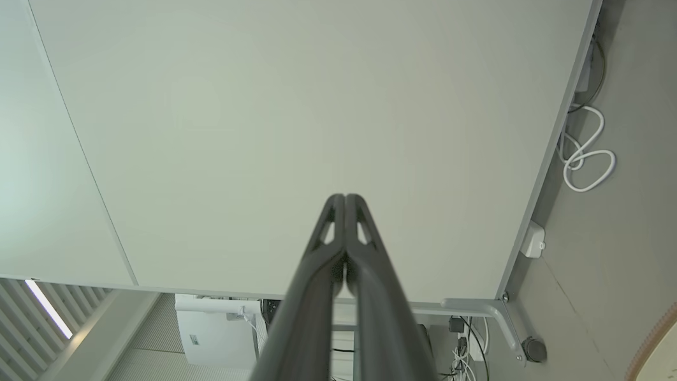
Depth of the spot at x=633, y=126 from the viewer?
approximately 22.3 in

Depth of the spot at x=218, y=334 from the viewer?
approximately 51.5 in

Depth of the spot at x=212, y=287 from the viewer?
approximately 40.6 in

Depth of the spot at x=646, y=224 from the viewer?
approximately 21.1 in

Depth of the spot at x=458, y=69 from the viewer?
approximately 25.5 in

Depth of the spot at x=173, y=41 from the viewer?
approximately 25.6 in

